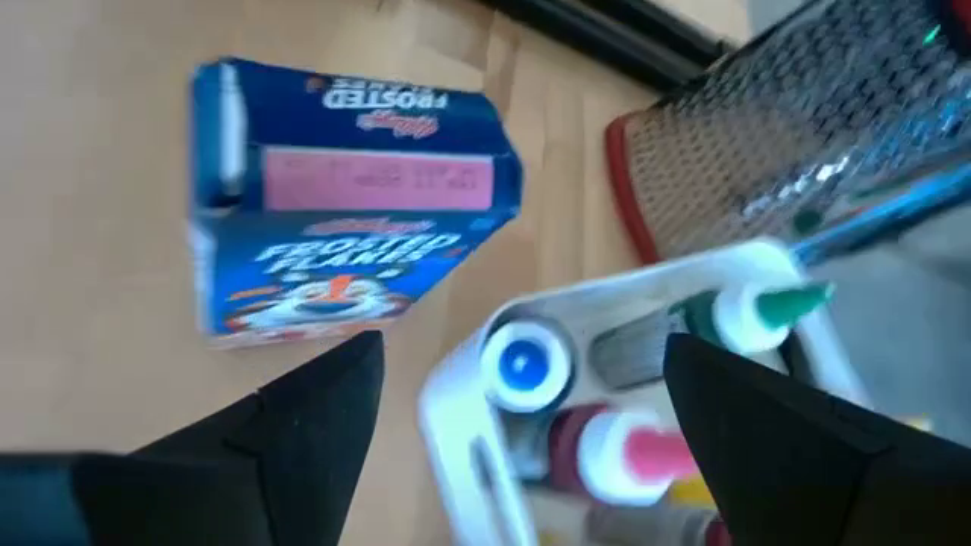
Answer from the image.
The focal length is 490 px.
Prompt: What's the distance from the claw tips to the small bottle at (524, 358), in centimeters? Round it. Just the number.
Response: 5

